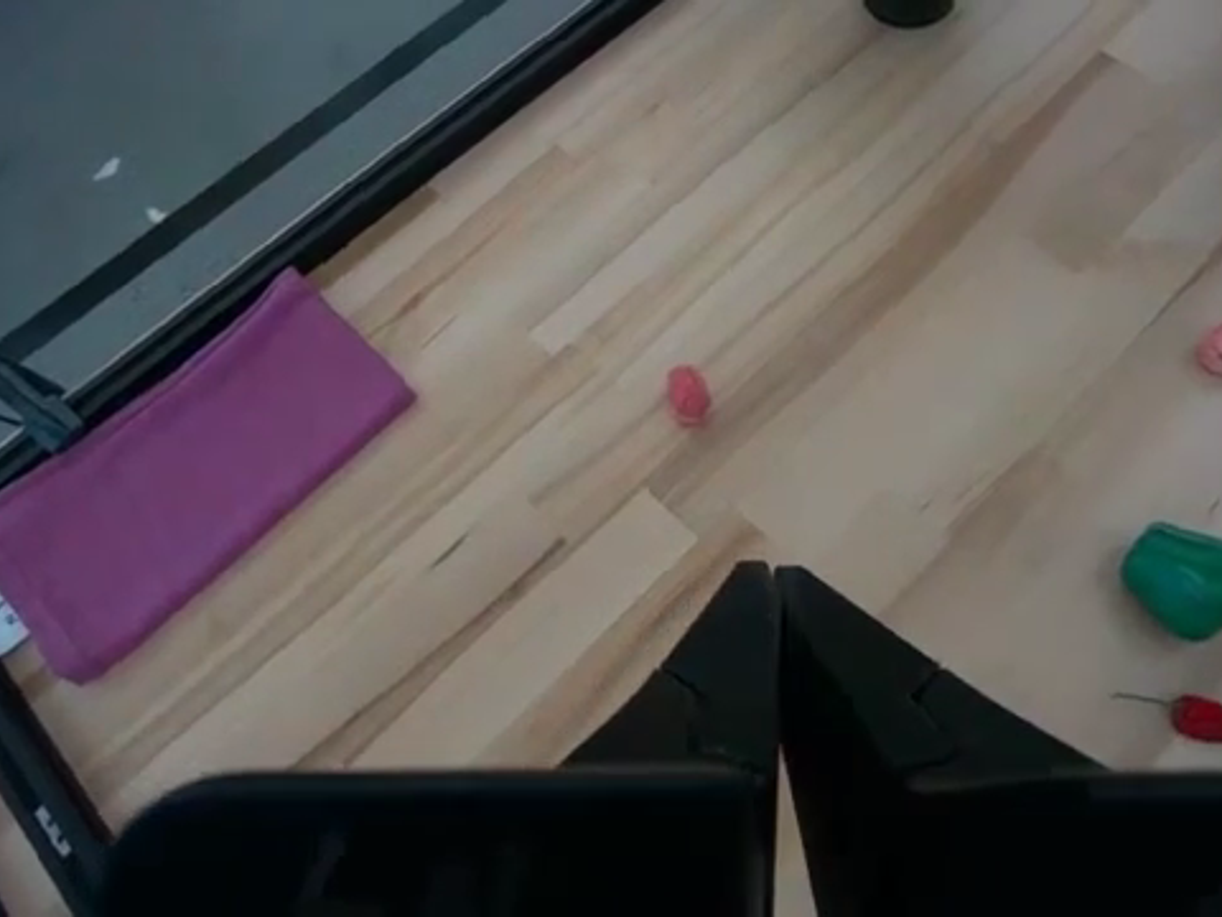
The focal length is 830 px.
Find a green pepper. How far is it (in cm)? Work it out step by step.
Position in the image: (1185, 569)
Edges: (1175, 632), (1202, 533)
Apparent size = sqrt((1202 - 1175)^2 + (632 - 533)^2) = 103 px
Actual size ≈ 4.8 cm
Depth = focal length * actual size / apparent size = 830 * 4.8 / 103 = 38.7 cm
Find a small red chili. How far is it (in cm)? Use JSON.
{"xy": [1207, 722], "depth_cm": 38.1}
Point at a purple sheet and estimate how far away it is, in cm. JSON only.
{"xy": [98, 543], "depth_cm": 43.5}
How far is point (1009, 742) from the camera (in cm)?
6.2
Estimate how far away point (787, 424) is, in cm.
45.6
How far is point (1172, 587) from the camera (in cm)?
38.0
